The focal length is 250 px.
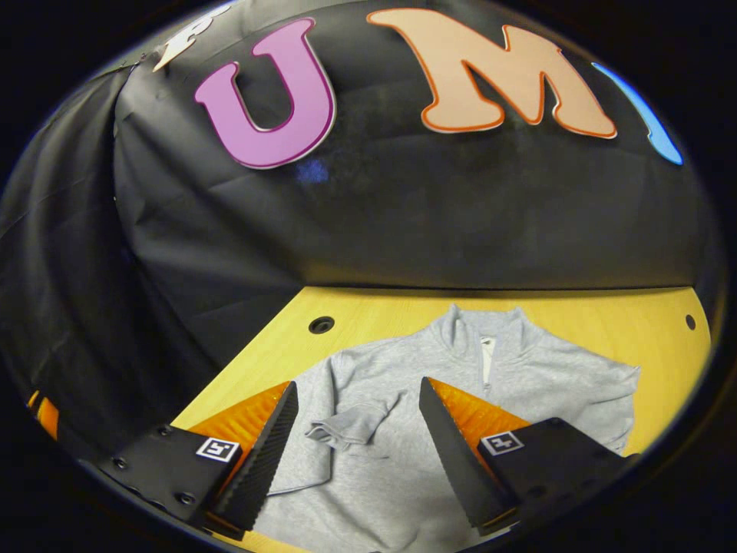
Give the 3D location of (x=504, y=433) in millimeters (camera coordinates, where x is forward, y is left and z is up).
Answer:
(68, -55, -70)

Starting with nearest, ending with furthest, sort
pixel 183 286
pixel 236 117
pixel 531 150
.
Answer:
pixel 531 150 → pixel 236 117 → pixel 183 286

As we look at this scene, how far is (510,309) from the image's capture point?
0.403m

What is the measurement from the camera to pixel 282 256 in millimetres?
526

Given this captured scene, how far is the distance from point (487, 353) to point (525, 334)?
7.2cm

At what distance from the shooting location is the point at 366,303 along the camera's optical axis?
0.526 metres

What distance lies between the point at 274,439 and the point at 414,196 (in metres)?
0.387

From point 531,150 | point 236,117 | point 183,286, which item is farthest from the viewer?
point 183,286

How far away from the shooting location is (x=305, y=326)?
0.493 metres

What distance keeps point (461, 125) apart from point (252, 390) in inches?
22.89

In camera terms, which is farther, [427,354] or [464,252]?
[464,252]

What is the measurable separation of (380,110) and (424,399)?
1.294ft

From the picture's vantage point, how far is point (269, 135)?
326 millimetres

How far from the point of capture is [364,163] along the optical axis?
35.2 centimetres

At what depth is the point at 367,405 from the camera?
0.269 metres

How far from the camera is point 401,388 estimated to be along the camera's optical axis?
0.984ft

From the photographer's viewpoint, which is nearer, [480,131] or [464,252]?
[480,131]

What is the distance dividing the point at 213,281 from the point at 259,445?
592mm

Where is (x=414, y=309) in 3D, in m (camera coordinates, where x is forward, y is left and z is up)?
(0.475, -0.092, -0.073)

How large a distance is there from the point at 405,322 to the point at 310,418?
0.258 metres

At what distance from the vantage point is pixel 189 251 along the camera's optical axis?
477mm

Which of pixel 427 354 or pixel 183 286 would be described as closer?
pixel 427 354

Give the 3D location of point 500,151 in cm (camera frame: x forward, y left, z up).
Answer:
(28.2, -19.8, 21.0)
